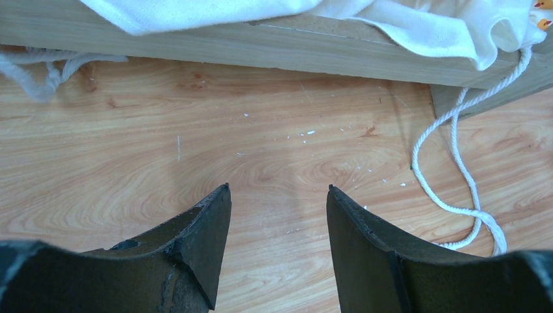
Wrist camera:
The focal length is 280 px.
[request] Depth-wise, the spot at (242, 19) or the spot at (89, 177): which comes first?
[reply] the spot at (242, 19)
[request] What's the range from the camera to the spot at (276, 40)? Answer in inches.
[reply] 6.9 inches
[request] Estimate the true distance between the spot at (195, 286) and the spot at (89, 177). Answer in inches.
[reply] 7.4 inches
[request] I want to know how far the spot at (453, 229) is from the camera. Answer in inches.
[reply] 13.1 inches
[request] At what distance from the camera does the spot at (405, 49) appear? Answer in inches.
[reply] 7.9 inches
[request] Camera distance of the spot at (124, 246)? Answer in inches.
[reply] 2.9 inches
